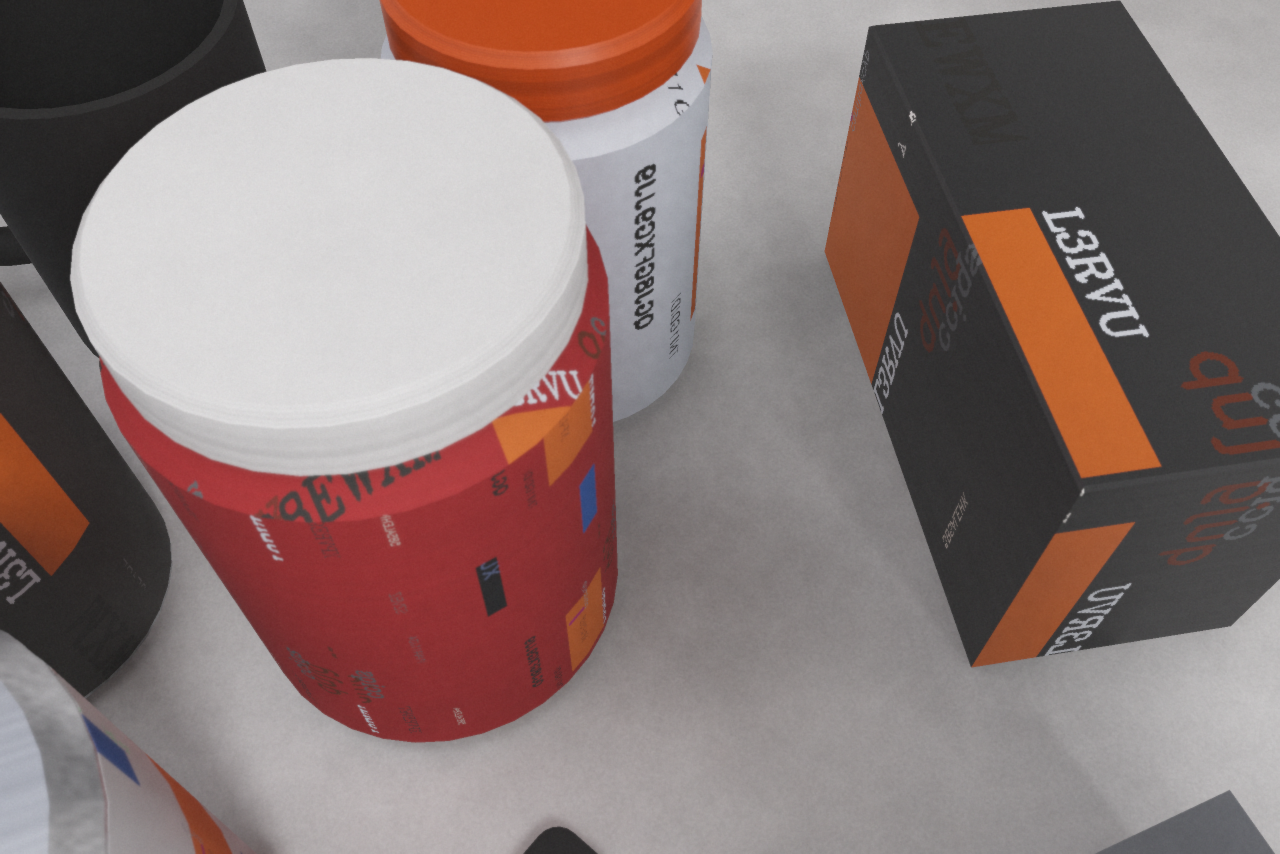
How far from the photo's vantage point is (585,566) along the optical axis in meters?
0.20

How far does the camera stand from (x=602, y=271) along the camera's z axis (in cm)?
17.7

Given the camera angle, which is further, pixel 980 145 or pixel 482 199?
pixel 980 145

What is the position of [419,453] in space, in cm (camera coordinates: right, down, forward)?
(-2.9, 0.4, 14.9)

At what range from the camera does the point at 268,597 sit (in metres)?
0.18

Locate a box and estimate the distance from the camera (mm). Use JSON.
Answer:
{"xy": [1063, 328], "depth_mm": 199}

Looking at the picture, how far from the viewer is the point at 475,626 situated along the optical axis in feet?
0.61

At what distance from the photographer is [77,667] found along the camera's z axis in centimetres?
22.4

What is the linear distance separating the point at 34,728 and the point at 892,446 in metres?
0.20

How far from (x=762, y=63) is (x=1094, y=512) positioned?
0.712 ft

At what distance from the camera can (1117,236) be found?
21.2 centimetres

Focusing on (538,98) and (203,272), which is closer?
(203,272)

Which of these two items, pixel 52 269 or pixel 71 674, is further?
pixel 52 269

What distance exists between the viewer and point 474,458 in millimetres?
155

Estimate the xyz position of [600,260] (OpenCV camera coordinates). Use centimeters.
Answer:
(-0.6, -2.7, 17.8)

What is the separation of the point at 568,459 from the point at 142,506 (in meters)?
0.12

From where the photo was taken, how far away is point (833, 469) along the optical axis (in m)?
0.27

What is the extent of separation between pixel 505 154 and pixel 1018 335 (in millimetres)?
96
